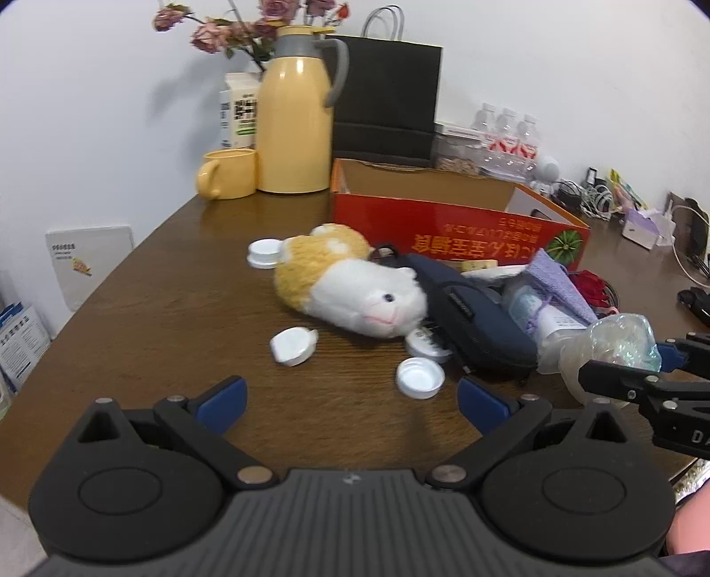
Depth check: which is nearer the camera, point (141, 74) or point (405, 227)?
Point (405, 227)
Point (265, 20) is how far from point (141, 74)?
450 mm
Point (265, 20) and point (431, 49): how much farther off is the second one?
113 mm
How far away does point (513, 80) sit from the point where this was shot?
666 mm
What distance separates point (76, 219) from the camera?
783 mm
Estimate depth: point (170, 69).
606 mm
